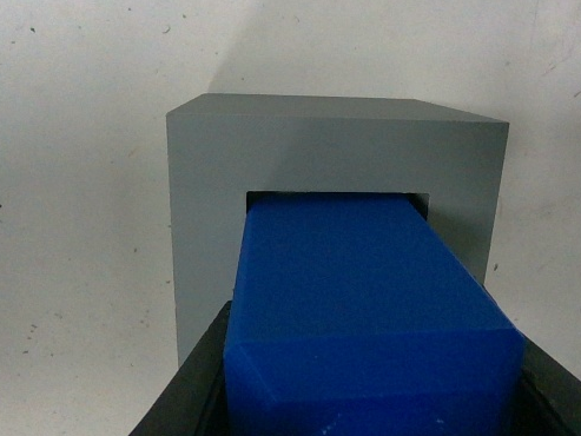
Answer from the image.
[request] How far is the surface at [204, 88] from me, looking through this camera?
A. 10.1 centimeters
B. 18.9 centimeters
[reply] B
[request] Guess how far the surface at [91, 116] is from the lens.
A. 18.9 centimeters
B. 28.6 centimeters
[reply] A
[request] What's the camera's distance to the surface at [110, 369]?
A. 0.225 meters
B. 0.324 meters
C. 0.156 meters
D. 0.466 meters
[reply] A
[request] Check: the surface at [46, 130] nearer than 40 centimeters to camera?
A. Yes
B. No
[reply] A
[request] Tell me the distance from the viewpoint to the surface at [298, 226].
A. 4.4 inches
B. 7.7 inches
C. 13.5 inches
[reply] A
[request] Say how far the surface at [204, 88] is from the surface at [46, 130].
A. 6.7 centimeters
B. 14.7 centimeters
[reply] A
